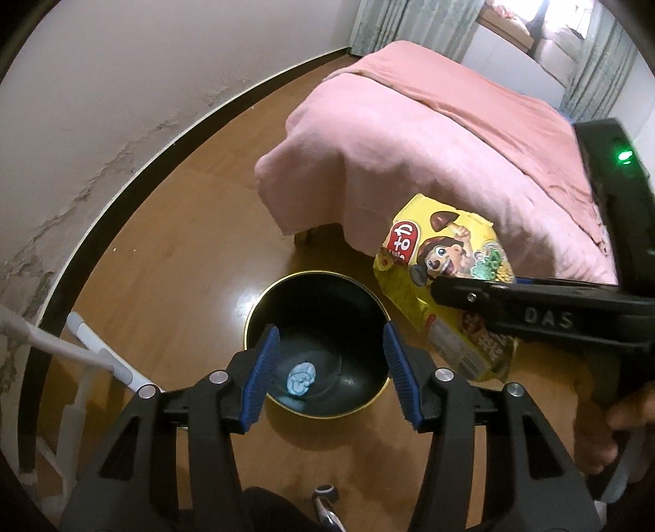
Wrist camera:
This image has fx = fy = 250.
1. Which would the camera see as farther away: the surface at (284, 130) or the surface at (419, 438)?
the surface at (284, 130)
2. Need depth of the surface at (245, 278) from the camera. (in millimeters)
673 mm
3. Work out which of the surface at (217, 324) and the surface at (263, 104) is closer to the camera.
the surface at (217, 324)
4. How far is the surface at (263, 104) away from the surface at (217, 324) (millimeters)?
1185 mm
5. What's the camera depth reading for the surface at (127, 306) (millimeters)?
545 mm
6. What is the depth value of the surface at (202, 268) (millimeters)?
656 mm
